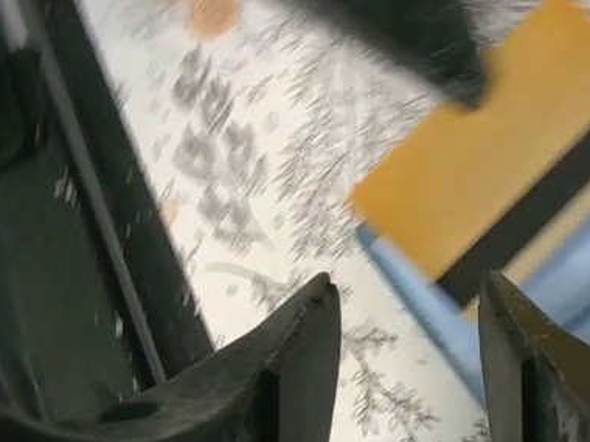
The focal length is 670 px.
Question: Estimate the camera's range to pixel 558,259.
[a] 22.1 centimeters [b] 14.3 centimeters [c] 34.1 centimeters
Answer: [a]

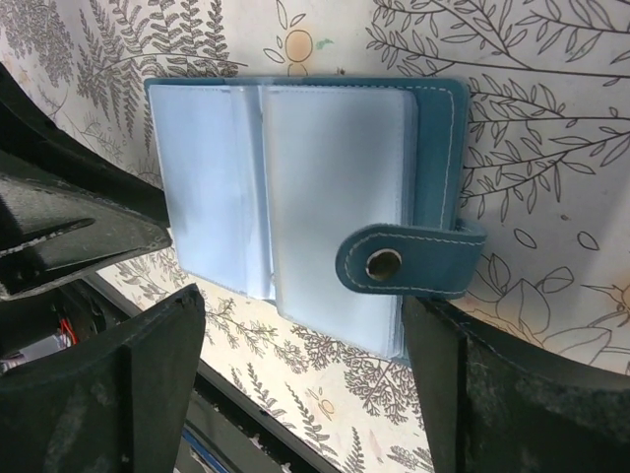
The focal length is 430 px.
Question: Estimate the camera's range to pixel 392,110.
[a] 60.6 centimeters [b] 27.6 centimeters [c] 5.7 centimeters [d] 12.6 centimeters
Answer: [d]

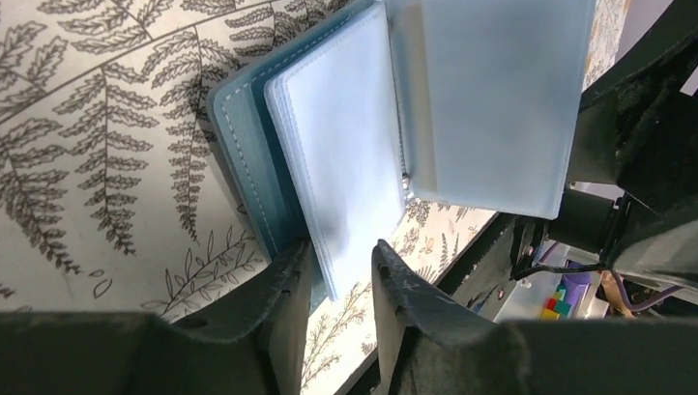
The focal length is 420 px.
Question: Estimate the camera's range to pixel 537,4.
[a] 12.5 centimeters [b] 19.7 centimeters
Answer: [a]

